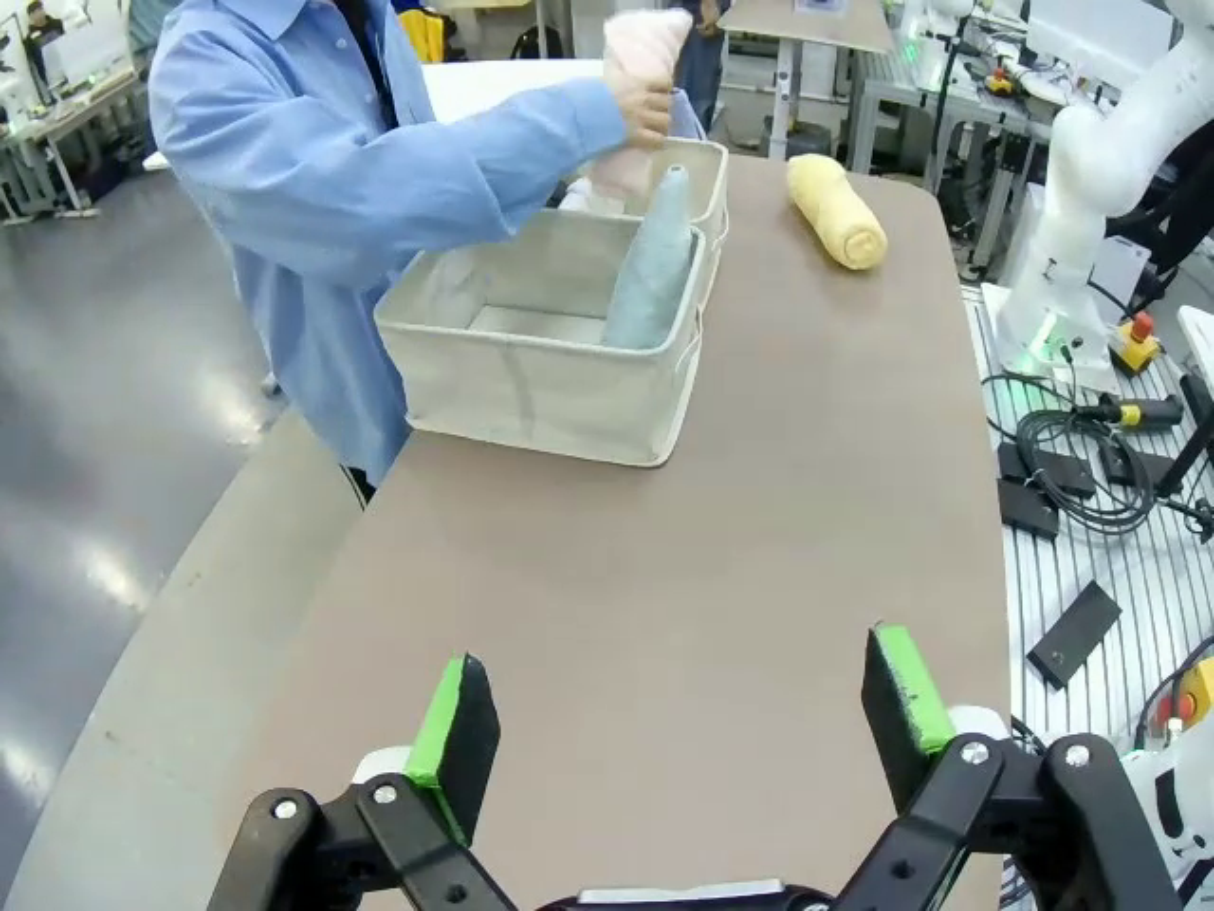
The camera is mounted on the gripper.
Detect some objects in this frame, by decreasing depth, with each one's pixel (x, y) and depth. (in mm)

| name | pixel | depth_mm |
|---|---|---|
| red emergency stop button | [1142, 323] | 887 |
| white fabric storage bin | [706, 164] | 836 |
| rolled yellow towel | [848, 230] | 807 |
| rolled light blue towel | [651, 281] | 635 |
| white fabric storage bin | [501, 344] | 572 |

